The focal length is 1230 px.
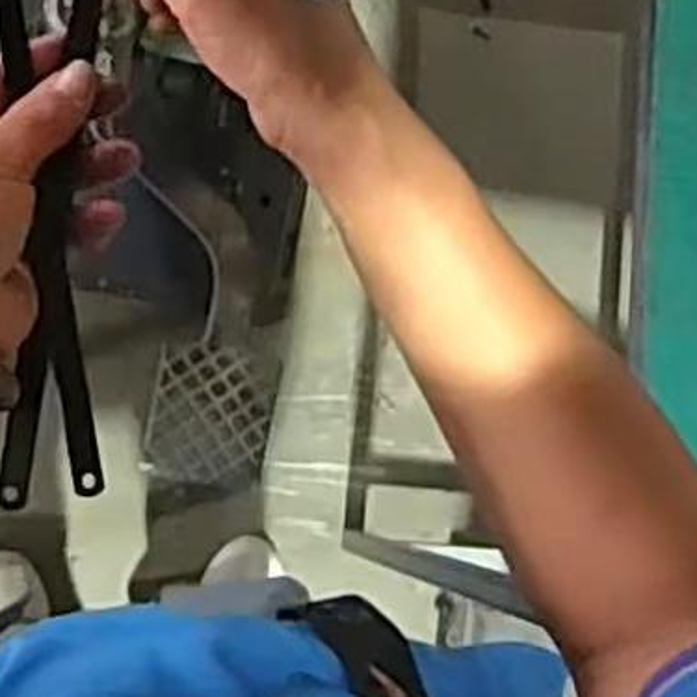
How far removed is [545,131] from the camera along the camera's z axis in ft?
5.441

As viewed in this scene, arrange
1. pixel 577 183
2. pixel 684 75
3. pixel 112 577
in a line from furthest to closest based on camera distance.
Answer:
pixel 577 183 → pixel 112 577 → pixel 684 75

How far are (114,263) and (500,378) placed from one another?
3.512 ft

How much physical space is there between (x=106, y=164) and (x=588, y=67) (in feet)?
4.206

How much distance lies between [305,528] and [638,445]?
1129 mm

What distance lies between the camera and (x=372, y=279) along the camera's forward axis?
0.440 metres

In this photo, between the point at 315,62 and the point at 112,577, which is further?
the point at 112,577

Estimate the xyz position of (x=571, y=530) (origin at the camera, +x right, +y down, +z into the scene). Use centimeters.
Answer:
(7.6, 6.2, 43.1)

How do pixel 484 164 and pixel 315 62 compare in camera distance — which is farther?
pixel 484 164

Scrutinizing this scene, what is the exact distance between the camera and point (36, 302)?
1.440ft

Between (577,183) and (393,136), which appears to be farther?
(577,183)

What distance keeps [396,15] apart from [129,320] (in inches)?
21.13

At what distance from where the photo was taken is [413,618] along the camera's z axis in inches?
59.80

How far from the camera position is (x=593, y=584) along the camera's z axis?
42.9 cm

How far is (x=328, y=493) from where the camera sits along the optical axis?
1.528m

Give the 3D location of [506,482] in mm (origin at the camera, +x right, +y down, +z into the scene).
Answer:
(55, 47, 438)

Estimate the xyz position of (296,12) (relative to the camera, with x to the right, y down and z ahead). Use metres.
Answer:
(-0.017, -0.111, 0.402)

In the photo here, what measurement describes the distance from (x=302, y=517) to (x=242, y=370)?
0.251 metres

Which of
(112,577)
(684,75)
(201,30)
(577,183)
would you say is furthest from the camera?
(577,183)

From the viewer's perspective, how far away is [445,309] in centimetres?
43.0

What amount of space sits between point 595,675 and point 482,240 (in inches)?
6.18

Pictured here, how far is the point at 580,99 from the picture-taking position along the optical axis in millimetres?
1639

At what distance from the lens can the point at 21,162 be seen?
415 millimetres
